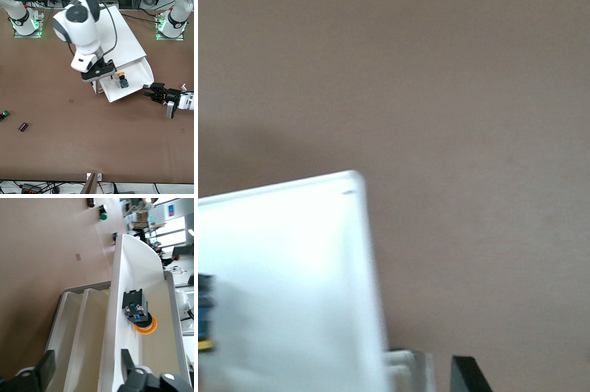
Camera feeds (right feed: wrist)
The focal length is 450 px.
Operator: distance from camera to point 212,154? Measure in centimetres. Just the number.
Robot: 47.4
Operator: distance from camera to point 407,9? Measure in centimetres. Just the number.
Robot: 48.4
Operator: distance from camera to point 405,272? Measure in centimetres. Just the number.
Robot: 44.7
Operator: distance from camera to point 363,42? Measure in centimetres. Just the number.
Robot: 48.2
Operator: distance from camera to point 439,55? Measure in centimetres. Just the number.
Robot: 47.5
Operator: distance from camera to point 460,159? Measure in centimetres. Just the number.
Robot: 45.9
